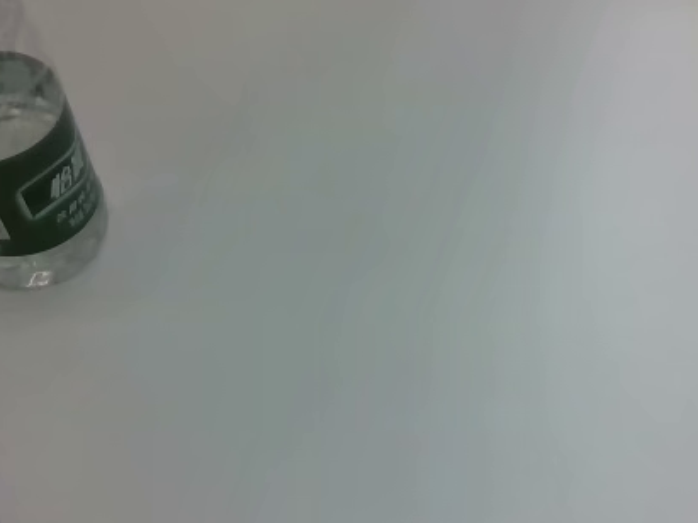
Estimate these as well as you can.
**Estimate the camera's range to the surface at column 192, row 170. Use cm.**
46.3 centimetres, roughly.

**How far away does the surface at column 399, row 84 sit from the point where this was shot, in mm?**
The camera is 495 millimetres from the surface at column 399, row 84.

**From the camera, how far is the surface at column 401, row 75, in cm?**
50.0 centimetres, roughly.

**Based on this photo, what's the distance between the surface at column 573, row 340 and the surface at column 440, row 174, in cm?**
roughly 10.3 centimetres

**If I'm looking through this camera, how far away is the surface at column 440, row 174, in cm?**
I'd estimate 45.7 centimetres.

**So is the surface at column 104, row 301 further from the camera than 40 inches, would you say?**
Nope.

